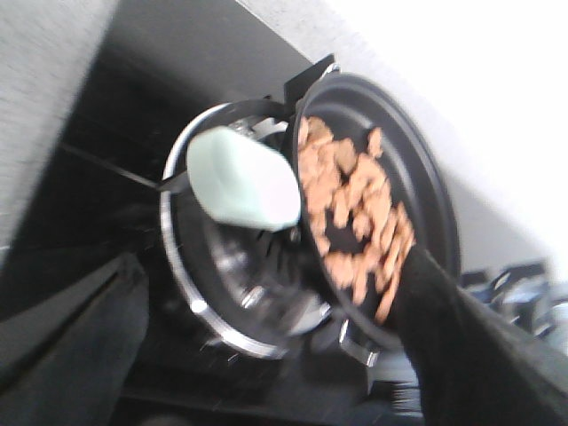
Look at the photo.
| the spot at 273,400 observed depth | 11 in |
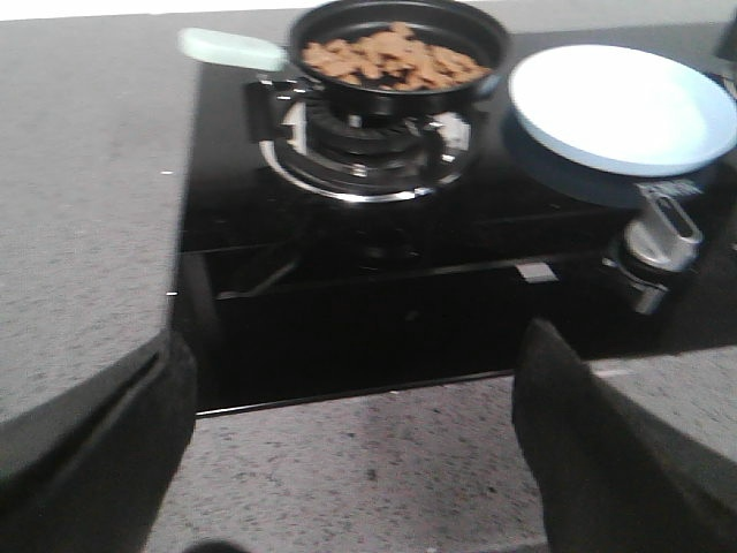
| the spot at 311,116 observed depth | 17 in |
